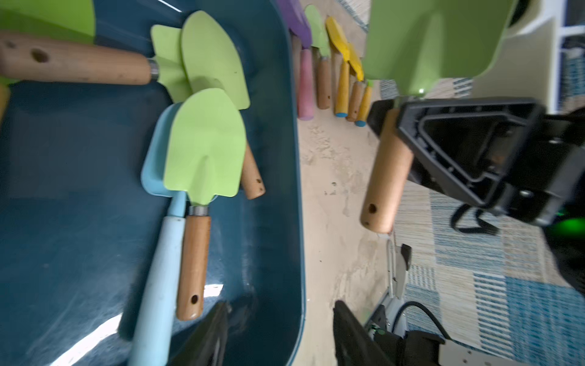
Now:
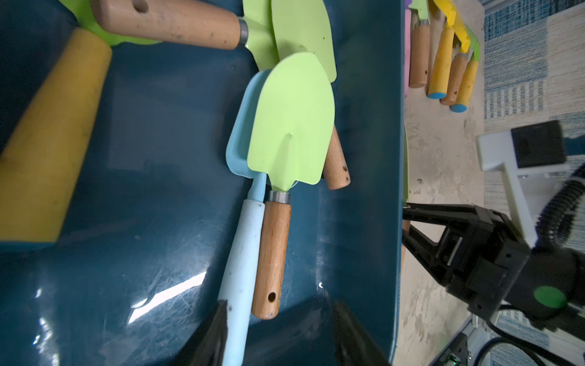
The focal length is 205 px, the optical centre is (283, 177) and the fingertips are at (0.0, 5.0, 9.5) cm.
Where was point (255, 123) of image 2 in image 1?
[169, 148]
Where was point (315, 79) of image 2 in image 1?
[224, 109]
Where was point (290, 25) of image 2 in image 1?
[202, 62]
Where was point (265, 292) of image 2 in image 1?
[188, 296]
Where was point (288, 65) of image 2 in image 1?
[197, 99]
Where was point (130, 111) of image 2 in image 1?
[35, 144]
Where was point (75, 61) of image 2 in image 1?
out of view
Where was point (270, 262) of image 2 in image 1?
[191, 269]
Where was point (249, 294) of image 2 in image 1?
[171, 300]
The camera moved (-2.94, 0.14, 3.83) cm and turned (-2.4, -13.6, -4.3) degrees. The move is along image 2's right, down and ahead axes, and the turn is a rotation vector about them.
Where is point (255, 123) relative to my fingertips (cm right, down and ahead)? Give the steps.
In image 1: (169, 148)
Lens distortion: small
Without the rotation = (169, 148) rotated by (2.4, 13.6, 4.3) degrees = (228, 136)
Shift in x = 228 - 255 = -27 px
Pixels from centre = 228 - 283 = -55 px
Depth = (focal length * move right - pixels from centre * move ahead) / shift = (205 * (-2.94) - (-55) * 3.83) / (-27) = (-602.7 - (-210.65)) / (-27) = -392.05 / (-27) = 14.5 cm
Right of the camera: about -2.0 cm
Down from the camera: about -3.6 cm
From the fingertips = (right, down, depth) - fingertips = (-2.0, -3.6, 14.5) - (0.0, 5.0, 9.5) = (-2.0, -8.6, 5.0) cm
Between the fingers? no
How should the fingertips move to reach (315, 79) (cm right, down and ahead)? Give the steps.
In image 1: (224, 109)
Lens distortion: small
Without the rotation = (224, 109) rotated by (2.4, 13.6, 4.3) degrees = (279, 100)
Shift in x = 279 - 315 = -36 px
Pixels from centre = 279 - 283 = -4 px
Depth = (focal length * move right - pixels from centre * move ahead) / shift = (205 * (-2.94) - (-4) * 3.83) / (-36) = (-602.7 - (-15.32)) / (-36) = -587.38 / (-36) = 16.3 cm
Right of the camera: about 2.6 cm
Down from the camera: about -7.3 cm
From the fingertips = (right, down, depth) - fingertips = (2.6, -7.3, 16.3) - (0.0, 5.0, 9.5) = (2.6, -12.3, 6.8) cm
Between the fingers? no
